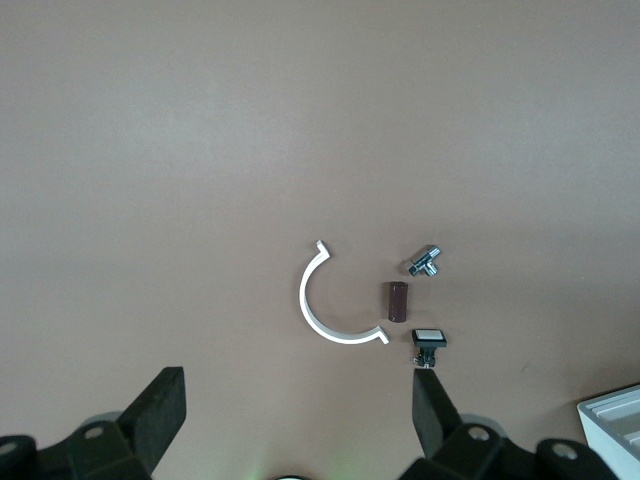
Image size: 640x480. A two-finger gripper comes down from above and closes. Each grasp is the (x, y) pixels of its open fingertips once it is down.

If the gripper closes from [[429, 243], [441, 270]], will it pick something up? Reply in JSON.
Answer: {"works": true}

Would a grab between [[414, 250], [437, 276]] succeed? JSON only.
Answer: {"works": true}

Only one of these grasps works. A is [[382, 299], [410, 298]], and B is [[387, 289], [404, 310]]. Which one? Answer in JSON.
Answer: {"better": "A", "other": "too_narrow"}

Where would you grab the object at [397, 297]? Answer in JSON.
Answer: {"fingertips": [[382, 299], [410, 300]]}

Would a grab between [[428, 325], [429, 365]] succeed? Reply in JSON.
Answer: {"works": true}

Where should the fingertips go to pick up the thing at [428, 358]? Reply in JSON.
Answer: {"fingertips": [[408, 354], [449, 334]]}

